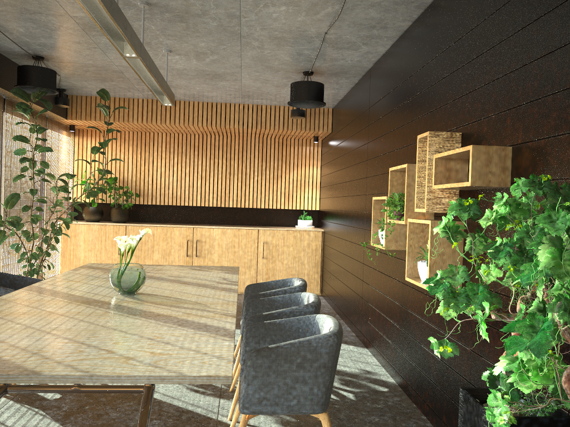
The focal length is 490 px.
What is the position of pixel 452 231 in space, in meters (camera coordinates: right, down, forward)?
(0.76, 0.08, 2.23)

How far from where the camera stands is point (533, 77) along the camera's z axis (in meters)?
2.69

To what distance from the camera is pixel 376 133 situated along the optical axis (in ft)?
19.3

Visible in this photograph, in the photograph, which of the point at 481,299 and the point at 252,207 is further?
the point at 252,207

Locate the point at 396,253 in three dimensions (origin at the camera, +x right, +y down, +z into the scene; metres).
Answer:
(1.12, 0.41, 4.96)

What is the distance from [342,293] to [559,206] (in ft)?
20.1

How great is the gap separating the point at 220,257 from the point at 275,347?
6458 mm

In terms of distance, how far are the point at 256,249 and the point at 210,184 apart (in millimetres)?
1656

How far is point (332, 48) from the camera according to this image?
555cm

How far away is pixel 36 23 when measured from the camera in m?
5.09

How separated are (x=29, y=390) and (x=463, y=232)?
253 centimetres

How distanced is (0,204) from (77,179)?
292 cm

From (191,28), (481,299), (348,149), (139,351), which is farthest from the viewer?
(348,149)

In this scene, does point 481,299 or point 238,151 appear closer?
point 481,299

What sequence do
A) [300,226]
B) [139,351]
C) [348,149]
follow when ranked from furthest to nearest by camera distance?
[300,226], [348,149], [139,351]

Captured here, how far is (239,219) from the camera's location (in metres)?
10.1

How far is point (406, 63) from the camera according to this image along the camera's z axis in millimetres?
4844

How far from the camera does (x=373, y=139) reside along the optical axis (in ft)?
19.7

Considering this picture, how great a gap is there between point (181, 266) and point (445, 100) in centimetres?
362

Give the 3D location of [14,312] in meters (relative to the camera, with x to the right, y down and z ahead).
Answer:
(-1.81, 0.66, 3.30)

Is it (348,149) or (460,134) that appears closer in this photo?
(460,134)

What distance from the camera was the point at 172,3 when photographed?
4445 mm

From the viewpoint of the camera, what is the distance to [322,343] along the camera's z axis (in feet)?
9.90
